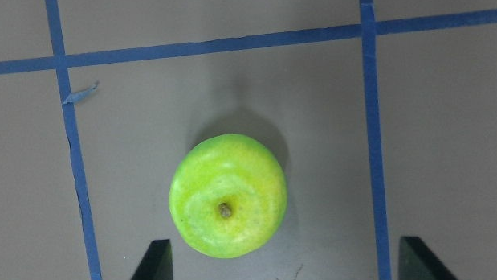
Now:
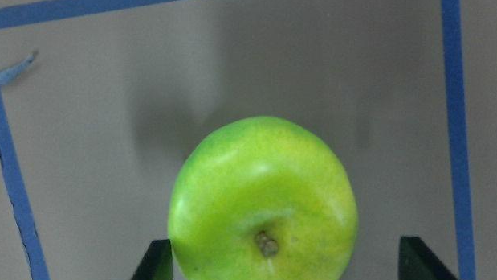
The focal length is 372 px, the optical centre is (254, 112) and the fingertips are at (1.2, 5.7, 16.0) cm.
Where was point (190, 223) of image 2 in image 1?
[180, 193]
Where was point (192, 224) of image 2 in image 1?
[181, 194]
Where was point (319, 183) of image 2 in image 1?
[256, 176]
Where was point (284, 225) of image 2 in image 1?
[235, 200]
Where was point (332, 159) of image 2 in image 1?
[268, 163]
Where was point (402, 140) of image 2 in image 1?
[336, 157]
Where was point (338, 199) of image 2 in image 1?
[268, 187]
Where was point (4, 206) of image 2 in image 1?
[69, 178]
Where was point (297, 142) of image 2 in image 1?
[247, 151]
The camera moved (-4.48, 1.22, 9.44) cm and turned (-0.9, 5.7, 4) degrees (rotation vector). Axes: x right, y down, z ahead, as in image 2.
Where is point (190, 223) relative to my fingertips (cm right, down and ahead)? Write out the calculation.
Match in image 1: (180, 193)
Lens distortion: small
Corrected for the turn = (180, 193) rotated by (0.9, -5.7, -4) degrees = (147, 195)
Shift in x = 147 - 190 = -43 px
Pixels from centre = 147 - 254 = -107 px
Depth = (focal length × move right - pixels from centre × move ahead) / shift = (372 × (-4.48) - (-107) × 9.44) / (-43) = (-1666.56 - (-1010.08)) / (-43) = -656.48 / (-43) = 15.3 cm
Right of the camera = (x - centre x) × depth / focal length = (190 - 254) × 15.3 / 372 = -2.6 cm
Down from the camera = (y - centre y) × depth / focal length = (223 - 112) × 15.3 / 372 = 4.6 cm
From the fingertips = (right, down, depth) - fingertips = (-2.6, 4.6, 15.3) - (1.2, 5.7, 16.0) = (-3.8, -1.1, -0.7) cm
If I closed now, would that point be between the fingertips? maybe
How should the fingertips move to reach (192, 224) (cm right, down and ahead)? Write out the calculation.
Match in image 1: (181, 194)
Lens distortion: small
Corrected for the turn = (181, 194) rotated by (0.9, -5.7, -4) degrees = (148, 196)
Shift in x = 148 - 192 = -44 px
Pixels from centre = 148 - 254 = -106 px
Depth = (focal length × move right - pixels from centre × move ahead) / shift = (372 × (-4.48) - (-106) × 9.44) / (-44) = (-1666.56 - (-1000.64)) / (-44) = -665.92 / (-44) = 15.1 cm
Right of the camera = (x - centre x) × depth / focal length = (192 - 254) × 15.1 / 372 = -2.5 cm
Down from the camera = (y - centre y) × depth / focal length = (224 - 112) × 15.1 / 372 = 4.5 cm
From the fingertips = (right, down, depth) - fingertips = (-2.5, 4.5, 15.1) - (1.2, 5.7, 16.0) = (-3.7, -1.2, -0.9) cm
If I closed now, would that point be between the fingertips? maybe
